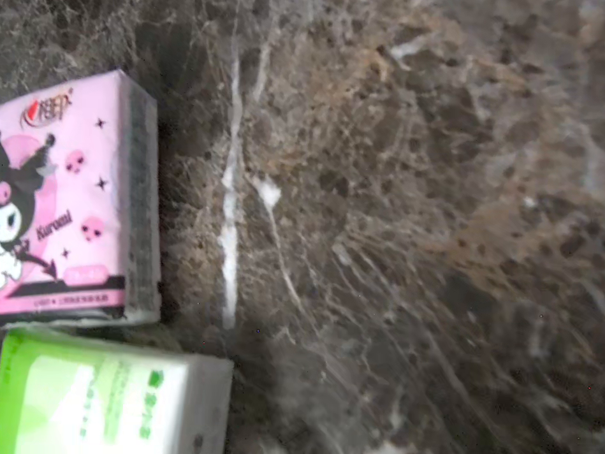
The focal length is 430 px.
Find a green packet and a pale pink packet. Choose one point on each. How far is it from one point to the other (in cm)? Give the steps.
Green packet: pixel (109, 417), depth ≈ 11.4 cm
Pale pink packet: pixel (76, 135), depth ≈ 13.2 cm
Offset in the image plane ≈ 7.7 cm
Depth offset = 13.2 - 11.4 = 1.8 cm
Total distance = sqrt(offset in the image plane^2 + depth offset^2) = sqrt(7.7^2 + 1.8^2) = 7.9 cm
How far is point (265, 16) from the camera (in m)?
0.142
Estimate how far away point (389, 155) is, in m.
0.120
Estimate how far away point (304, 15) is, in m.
0.136
